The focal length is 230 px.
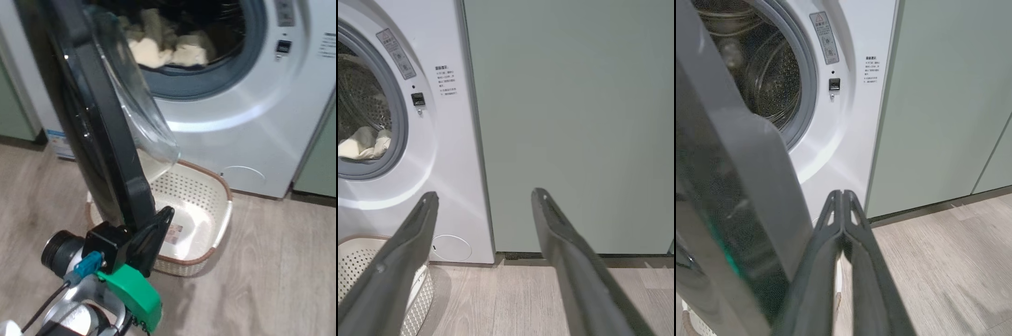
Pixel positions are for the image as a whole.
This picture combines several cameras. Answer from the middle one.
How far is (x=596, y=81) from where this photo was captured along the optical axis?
1.244ft

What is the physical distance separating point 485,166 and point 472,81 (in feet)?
0.55

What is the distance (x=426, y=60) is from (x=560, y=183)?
34.1 cm

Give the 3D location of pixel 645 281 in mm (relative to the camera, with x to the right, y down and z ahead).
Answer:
(370, 302, 630)

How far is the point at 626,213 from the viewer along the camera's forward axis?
526 millimetres

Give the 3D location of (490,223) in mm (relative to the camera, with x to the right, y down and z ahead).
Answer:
(-39, 136, 566)

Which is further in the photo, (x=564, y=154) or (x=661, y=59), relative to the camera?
(x=564, y=154)

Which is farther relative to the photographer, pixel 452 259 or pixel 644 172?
pixel 452 259

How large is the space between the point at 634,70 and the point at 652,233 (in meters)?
0.39

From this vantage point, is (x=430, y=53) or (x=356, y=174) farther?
(x=356, y=174)

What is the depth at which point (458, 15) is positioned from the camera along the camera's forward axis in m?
0.33

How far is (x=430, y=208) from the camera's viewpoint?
92 mm

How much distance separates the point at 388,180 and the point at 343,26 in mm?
318

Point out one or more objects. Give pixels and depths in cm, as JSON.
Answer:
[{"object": "clothes", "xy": [364, 144], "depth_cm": 57.4}]

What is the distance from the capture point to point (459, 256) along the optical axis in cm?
62.9

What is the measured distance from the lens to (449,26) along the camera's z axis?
1.101ft

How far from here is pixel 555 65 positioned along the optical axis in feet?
1.20

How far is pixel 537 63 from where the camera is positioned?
364 millimetres
